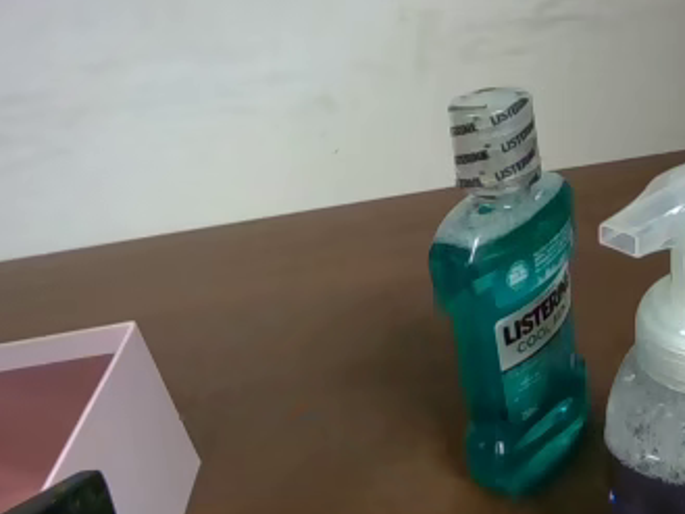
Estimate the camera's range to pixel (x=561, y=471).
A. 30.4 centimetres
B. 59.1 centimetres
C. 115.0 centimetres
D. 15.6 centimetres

A. 30.4 centimetres

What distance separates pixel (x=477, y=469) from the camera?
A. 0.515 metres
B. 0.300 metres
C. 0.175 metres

B. 0.300 metres

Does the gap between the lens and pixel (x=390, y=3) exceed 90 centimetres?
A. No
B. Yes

A. No

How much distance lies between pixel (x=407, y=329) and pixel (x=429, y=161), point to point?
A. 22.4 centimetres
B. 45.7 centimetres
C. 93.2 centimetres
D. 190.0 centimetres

A. 22.4 centimetres

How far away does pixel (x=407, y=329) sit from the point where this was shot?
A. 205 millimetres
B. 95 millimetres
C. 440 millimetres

C. 440 millimetres

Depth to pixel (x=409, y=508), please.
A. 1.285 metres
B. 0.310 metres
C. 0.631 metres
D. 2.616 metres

B. 0.310 metres

